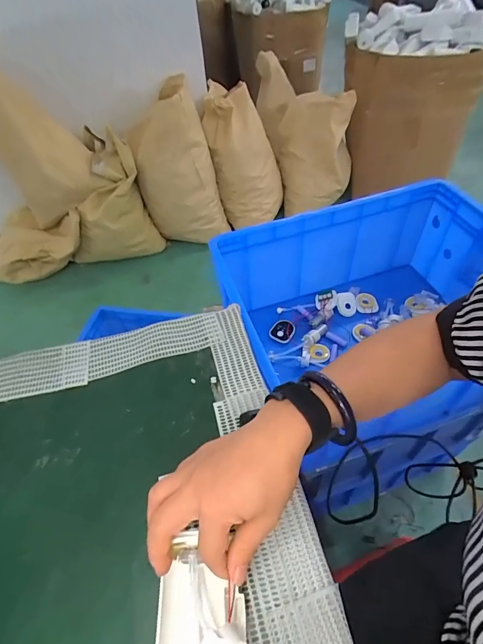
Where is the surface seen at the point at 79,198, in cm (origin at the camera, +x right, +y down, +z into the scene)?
(-69.0, -52.5, 155.9)

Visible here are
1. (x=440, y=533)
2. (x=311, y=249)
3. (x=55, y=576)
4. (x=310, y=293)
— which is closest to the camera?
(x=55, y=576)

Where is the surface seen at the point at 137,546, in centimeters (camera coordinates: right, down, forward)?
(-9.3, 20.0, 32.7)

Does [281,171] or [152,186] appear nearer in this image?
[152,186]

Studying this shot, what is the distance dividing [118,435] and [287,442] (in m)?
0.21

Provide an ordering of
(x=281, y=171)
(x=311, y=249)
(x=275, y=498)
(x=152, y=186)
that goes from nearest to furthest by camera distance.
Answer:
(x=275, y=498) < (x=311, y=249) < (x=152, y=186) < (x=281, y=171)

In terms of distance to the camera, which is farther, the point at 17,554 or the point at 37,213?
the point at 37,213

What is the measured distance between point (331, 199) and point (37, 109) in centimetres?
121.1

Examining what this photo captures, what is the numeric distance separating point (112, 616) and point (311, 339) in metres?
0.59

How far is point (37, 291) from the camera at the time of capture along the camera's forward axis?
1.77m

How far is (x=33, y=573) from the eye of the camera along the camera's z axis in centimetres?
32.3

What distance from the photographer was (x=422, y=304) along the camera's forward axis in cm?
81.5

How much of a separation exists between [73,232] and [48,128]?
38.1cm

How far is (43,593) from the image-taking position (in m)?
0.31

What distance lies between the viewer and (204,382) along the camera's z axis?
0.44m

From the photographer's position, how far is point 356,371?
32.8 centimetres

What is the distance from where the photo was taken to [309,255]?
0.80 m

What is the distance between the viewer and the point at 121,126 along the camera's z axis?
1.44 m

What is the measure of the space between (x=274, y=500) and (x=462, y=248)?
0.72 m

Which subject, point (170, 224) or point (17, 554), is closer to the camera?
point (17, 554)

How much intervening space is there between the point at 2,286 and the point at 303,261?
1.63 m

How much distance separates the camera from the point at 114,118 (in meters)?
1.41

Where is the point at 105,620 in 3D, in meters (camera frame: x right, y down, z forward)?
(-0.111, 0.244, 0.300)
